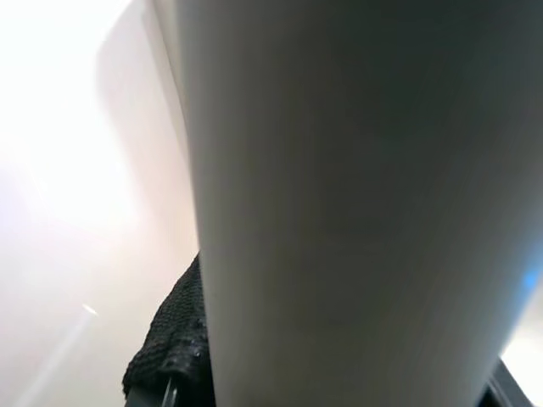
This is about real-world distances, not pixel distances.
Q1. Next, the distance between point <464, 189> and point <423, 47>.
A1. 1.9 cm

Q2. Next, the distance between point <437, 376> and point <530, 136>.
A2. 4.6 cm

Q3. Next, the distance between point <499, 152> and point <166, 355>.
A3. 6.1 cm

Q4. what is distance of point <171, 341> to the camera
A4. 6.2 cm

